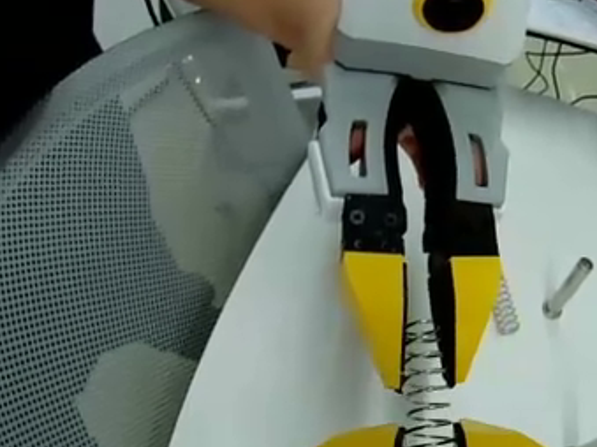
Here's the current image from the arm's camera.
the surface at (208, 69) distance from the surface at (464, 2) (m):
0.23
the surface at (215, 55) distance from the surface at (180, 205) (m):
0.13
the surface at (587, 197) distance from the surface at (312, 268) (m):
0.30
